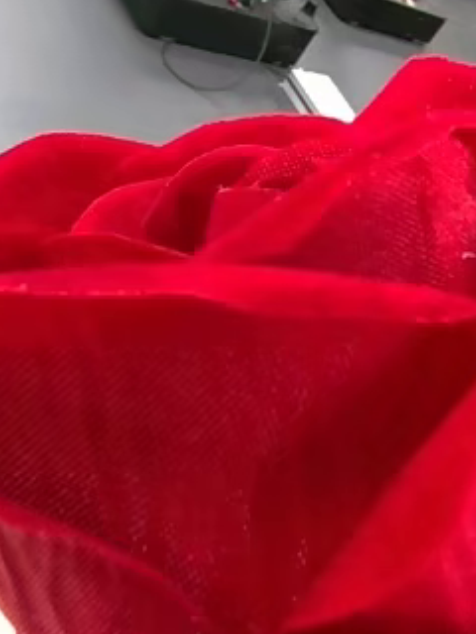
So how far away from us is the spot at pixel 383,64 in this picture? It's about 351.4 centimetres away.
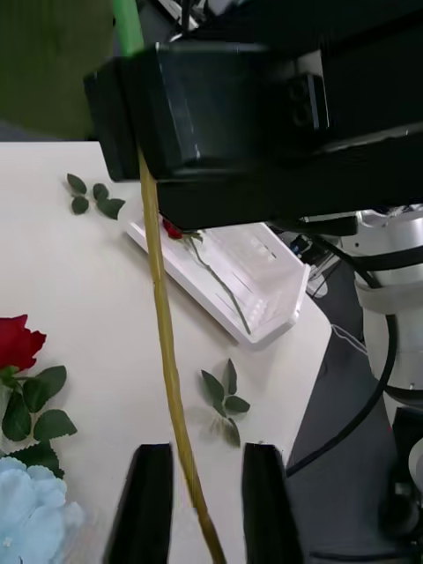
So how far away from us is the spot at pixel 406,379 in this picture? It's about 26.2 centimetres away.
